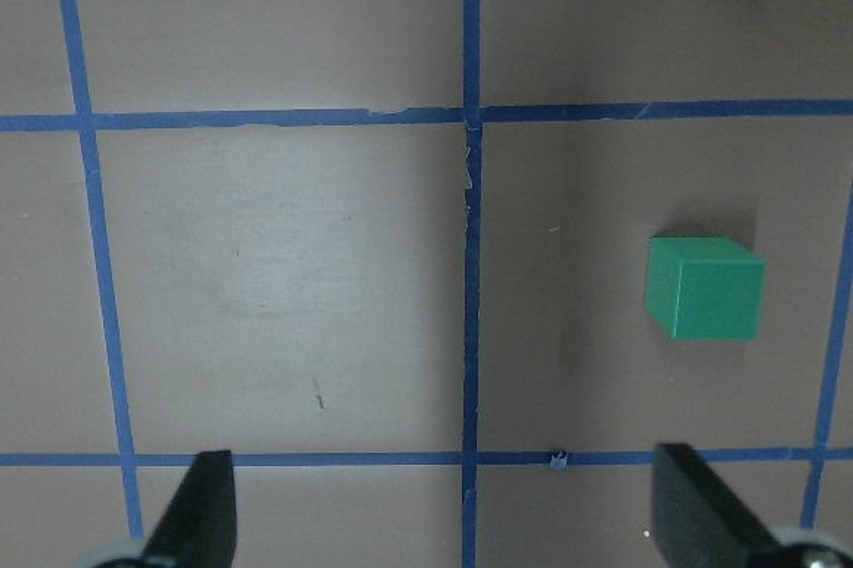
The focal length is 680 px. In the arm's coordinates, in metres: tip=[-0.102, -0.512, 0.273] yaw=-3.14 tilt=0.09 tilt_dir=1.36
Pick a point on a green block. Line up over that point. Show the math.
Green block: at (703, 281)
Spot straight below the gripper: (415, 217)
Gap right in the picture ≈ 0.162 m
Gap up in the picture ≈ -0.029 m
Picture right, in the arm's axes = (cos(yaw), sin(yaw)) = (cos(-3.14), sin(-3.14)) = (-1.000, -0.002)
Picture up, in the arm's axes = (-sin(yaw), cos(yaw)) = (0.002, -1.000)
Move = gap right × picture right + gap up × picture up = 0.162 × (-1.000, -0.002) + (-0.029) × (0.002, -1.000) = (-0.162, 0.029) m
Goal = tip + move = (-0.102, -0.512) + (-0.162, 0.029) = (-0.264, -0.483) m
Length of the move = √((-0.162)² + 0.029²) = 0.165 m
Already lined up (within 0.02 m)? 0.165 ≥ 0.02, so no
